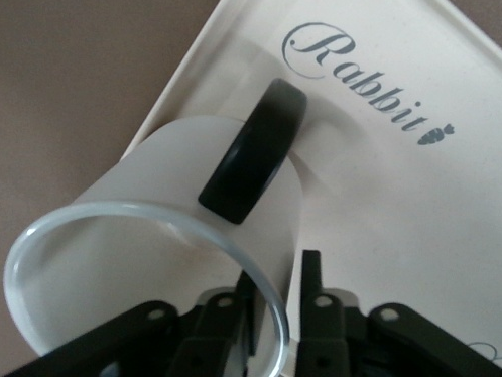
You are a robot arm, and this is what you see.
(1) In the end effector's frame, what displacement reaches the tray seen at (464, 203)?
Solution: right: 0.089 m, up: 0.027 m, forward: 0.034 m
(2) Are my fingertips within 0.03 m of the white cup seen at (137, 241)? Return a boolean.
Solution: false
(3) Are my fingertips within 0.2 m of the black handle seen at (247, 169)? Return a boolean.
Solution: true
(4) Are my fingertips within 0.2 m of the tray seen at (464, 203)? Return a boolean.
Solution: true
